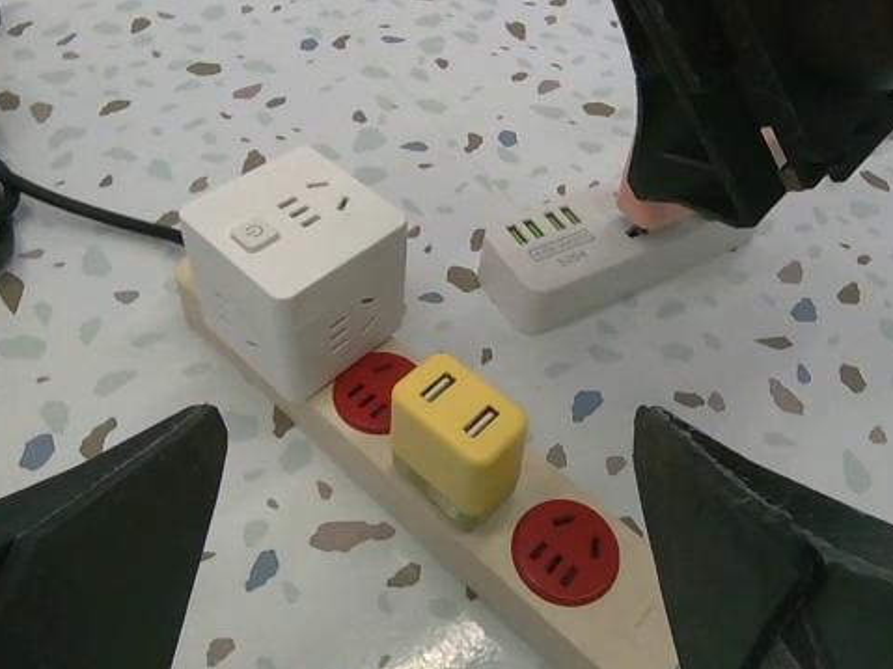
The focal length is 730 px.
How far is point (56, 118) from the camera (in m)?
0.413
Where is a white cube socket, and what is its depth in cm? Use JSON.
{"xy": [297, 269], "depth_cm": 23.5}
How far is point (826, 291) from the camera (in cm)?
37.7
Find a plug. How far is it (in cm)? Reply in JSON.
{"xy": [651, 205], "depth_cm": 32.1}
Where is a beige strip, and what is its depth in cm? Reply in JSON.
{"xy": [604, 632], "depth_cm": 22.9}
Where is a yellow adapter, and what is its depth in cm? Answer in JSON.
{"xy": [461, 442], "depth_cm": 21.4}
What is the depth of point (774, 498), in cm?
9.3
